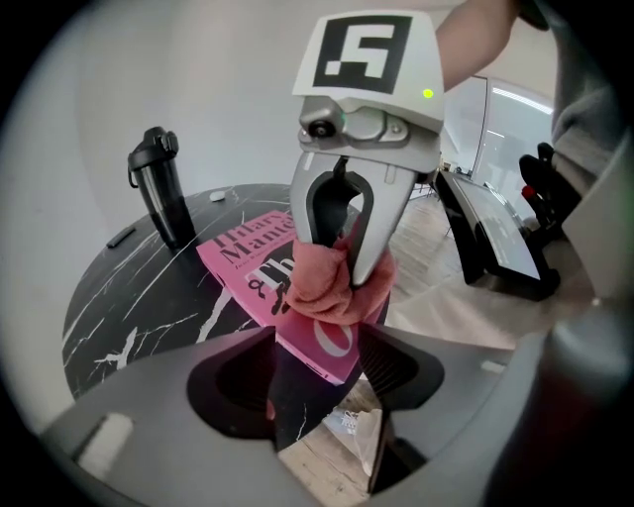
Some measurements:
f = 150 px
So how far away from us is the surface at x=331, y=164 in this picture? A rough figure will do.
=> 120 mm
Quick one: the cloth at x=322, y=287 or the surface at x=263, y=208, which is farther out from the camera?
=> the surface at x=263, y=208
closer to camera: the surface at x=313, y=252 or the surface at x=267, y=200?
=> the surface at x=313, y=252
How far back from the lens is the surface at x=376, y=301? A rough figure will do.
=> 125 mm
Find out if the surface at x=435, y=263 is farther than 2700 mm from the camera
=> no
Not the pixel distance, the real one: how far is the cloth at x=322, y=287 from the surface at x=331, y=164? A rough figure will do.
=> 105 mm
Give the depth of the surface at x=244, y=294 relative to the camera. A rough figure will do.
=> 133 mm
